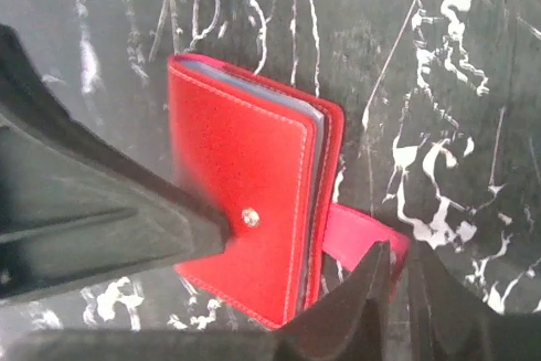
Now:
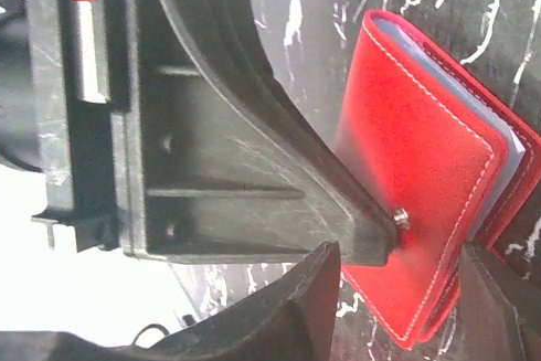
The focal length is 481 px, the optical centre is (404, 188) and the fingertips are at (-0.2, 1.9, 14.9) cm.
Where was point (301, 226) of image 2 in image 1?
[140, 239]
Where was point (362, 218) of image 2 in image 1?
[195, 216]
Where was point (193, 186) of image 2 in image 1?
[21, 228]
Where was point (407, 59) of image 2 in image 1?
[215, 81]
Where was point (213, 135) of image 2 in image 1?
[30, 179]
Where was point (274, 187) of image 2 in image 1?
[105, 211]
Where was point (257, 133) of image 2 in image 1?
[78, 166]
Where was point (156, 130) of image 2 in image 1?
out of view
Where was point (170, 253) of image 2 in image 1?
[12, 294]
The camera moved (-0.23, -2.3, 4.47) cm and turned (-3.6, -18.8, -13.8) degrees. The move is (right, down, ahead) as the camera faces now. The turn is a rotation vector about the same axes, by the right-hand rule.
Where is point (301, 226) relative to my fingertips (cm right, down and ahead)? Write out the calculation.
Match in image 1: (140, 239)
Lens distortion: small
Without the rotation = (140, 239) rotated by (3.6, 18.8, 13.8) degrees = (318, 165)
Disparity in y = 165 - 226 = -61 px
Pixels from centre = 165 - 188 = -23 px
Depth = (focal length * move down - pixels from centre * move ahead) / disparity = (481 * (-2.3) - (-23) * 4.47) / (-61) = (-1106.3 - (-102.81)) / (-61) = -1003.49 / (-61) = 16.5 cm
Right of the camera = (x - centre x) * depth / focal length = (301 - 404) * 16.5 / 481 = -3.5 cm
Down from the camera = (y - centre y) * depth / focal length = (226 - 188) * 16.5 / 481 = 1.3 cm
From the fingertips = (right, down, depth) - fingertips = (-3.5, 1.3, 16.5) - (-0.2, 1.9, 14.9) = (-3.3, -0.6, 1.6) cm
Is that point where the fingertips would close? no
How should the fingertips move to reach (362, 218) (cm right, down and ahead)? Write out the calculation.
Match in image 1: (195, 216)
Lens distortion: small
Without the rotation = (195, 216) rotated by (3.6, 18.8, 13.8) degrees = (366, 156)
Disparity in y = 156 - 218 = -62 px
Pixels from centre = 156 - 188 = -32 px
Depth = (focal length * move down - pixels from centre * move ahead) / disparity = (481 * (-2.3) - (-32) * 4.47) / (-62) = (-1106.3 - (-143.04)) / (-62) = -963.26 / (-62) = 15.5 cm
Right of the camera = (x - centre x) * depth / focal length = (362 - 404) * 15.5 / 481 = -1.4 cm
Down from the camera = (y - centre y) * depth / focal length = (218 - 188) * 15.5 / 481 = 1.0 cm
From the fingertips = (right, down, depth) - fingertips = (-1.4, 1.0, 15.5) - (-0.2, 1.9, 14.9) = (-1.2, -0.9, 0.6) cm
Is that point where the fingertips would close? maybe
